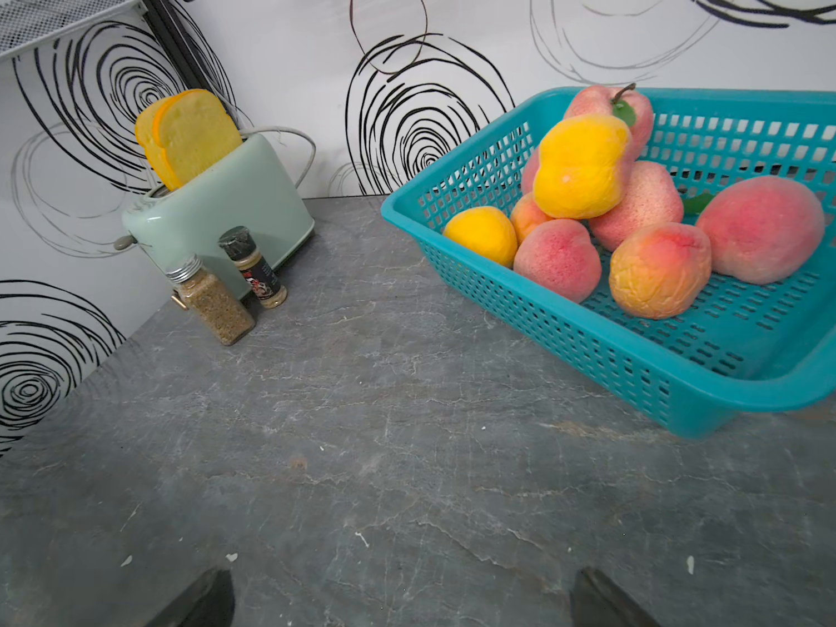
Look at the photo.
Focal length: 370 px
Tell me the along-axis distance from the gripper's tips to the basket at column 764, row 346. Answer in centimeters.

About 17.6 centimeters

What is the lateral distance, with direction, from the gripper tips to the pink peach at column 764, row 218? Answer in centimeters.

Right: 25.3 centimeters

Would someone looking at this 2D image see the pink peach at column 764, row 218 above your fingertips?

Yes

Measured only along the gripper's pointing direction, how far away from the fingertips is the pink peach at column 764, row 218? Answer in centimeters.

About 20.7 centimeters

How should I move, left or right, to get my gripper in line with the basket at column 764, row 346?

Right

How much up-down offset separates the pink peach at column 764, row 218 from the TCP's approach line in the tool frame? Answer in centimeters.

Up: 3.8 centimeters

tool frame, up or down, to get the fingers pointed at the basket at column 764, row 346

Down

